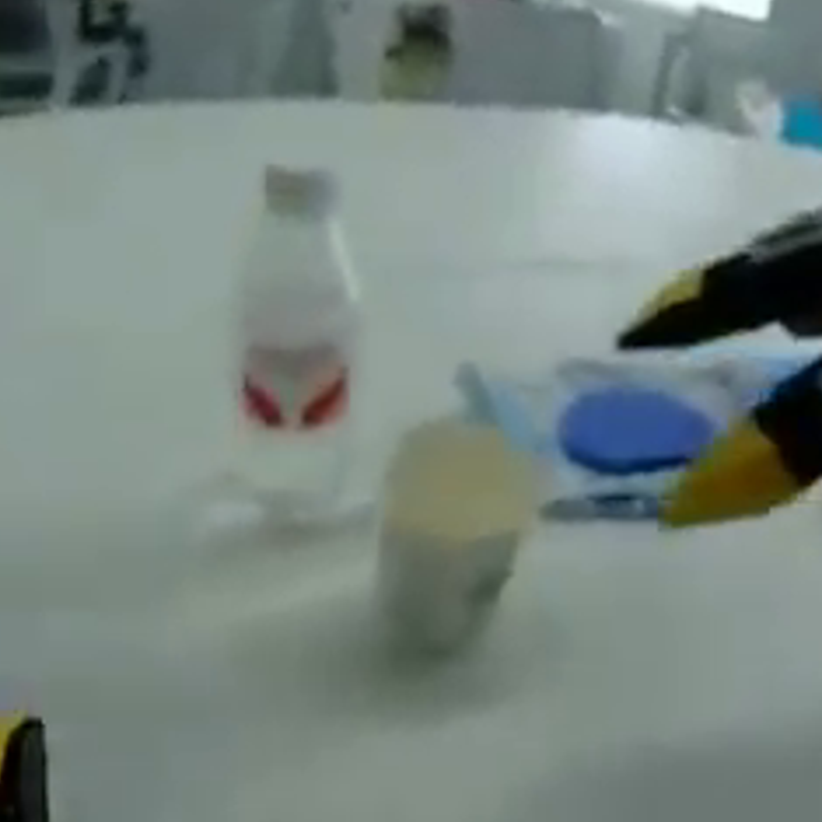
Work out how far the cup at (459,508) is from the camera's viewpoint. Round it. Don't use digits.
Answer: twenty-eight centimetres
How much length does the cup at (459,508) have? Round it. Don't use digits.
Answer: ten centimetres
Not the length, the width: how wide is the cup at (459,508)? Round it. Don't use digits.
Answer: five centimetres
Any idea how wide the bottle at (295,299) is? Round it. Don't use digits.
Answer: five centimetres
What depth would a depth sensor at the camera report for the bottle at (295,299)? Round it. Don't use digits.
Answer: twenty-nine centimetres
